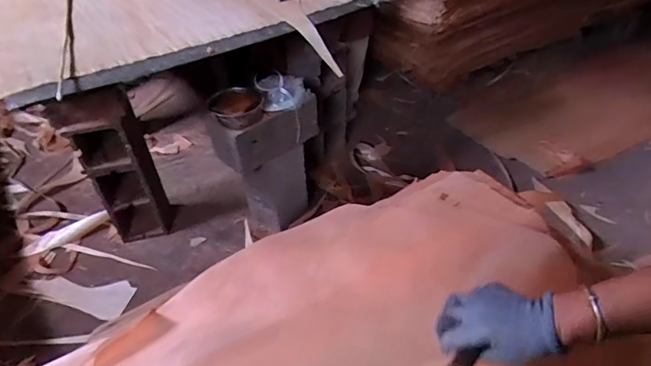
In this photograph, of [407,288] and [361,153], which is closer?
[407,288]

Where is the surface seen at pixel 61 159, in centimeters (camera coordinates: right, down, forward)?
(-150.2, -13.4, 242.6)

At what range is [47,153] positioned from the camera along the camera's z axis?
7.891 feet

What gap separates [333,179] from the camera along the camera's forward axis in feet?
6.639

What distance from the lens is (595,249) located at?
65.55 inches

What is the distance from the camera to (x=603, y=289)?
1.446 feet

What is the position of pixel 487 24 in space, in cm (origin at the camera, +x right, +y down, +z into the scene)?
(81.8, -80.0, 215.3)

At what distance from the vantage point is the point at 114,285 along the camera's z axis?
64.30 inches

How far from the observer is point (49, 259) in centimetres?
175.9

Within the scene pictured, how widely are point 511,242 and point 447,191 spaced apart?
20.2 cm

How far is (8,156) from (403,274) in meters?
2.411

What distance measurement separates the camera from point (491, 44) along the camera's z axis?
7.485 feet

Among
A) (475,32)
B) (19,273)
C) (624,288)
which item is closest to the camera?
(624,288)

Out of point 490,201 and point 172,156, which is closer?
point 490,201

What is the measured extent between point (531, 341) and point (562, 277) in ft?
1.405

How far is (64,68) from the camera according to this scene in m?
1.247

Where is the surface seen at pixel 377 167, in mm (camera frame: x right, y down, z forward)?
(264, -78, 2174)

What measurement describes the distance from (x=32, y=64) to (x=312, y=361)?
1.269 m

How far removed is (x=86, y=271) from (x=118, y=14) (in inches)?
39.53

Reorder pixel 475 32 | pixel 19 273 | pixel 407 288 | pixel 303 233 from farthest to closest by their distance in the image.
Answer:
pixel 475 32 → pixel 19 273 → pixel 303 233 → pixel 407 288

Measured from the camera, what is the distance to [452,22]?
2.104 meters

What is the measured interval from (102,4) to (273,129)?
860 millimetres
